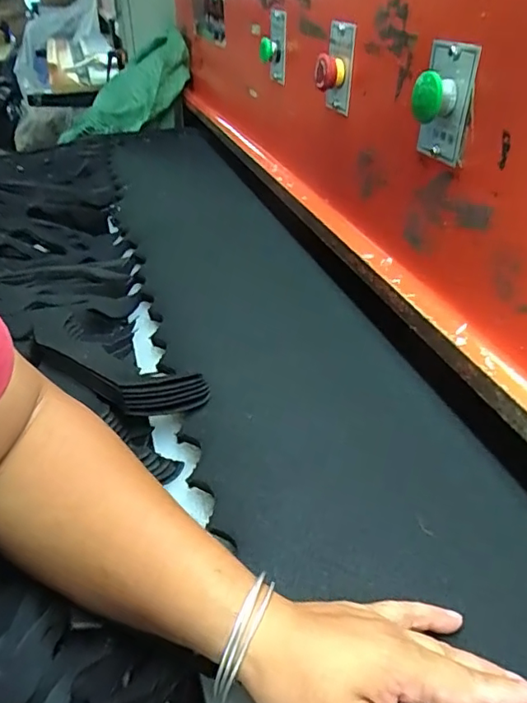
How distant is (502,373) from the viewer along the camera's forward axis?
43.1 centimetres

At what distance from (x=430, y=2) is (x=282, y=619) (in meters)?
0.495

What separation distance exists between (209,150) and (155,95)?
19.1 cm

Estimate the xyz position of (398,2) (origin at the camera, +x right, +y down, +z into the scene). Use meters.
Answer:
(0.116, -0.299, 0.462)

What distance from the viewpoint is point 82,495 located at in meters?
0.312

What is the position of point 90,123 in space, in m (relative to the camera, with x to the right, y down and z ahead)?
(-0.382, -0.503, 1.186)

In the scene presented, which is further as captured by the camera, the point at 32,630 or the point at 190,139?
the point at 190,139

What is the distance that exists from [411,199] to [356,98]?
0.510 ft

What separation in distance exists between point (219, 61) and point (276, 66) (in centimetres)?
37.2

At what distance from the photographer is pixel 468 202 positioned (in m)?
0.453

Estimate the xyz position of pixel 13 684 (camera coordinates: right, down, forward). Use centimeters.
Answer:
(-14.5, 19.3, 31.3)

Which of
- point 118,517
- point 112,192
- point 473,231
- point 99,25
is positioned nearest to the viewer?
point 118,517

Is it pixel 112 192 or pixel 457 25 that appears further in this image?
pixel 112 192

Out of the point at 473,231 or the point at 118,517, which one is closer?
the point at 118,517

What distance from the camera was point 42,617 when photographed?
33.7 cm

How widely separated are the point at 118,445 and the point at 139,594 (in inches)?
3.80

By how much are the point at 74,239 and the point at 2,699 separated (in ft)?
2.124

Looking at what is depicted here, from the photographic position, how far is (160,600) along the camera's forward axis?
289 mm

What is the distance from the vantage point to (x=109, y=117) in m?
1.177

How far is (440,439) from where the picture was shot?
0.489 meters

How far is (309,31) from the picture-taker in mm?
629

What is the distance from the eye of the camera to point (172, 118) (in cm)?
119.3

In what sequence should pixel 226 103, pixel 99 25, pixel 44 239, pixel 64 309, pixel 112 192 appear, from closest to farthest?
pixel 64 309 < pixel 44 239 < pixel 112 192 < pixel 226 103 < pixel 99 25
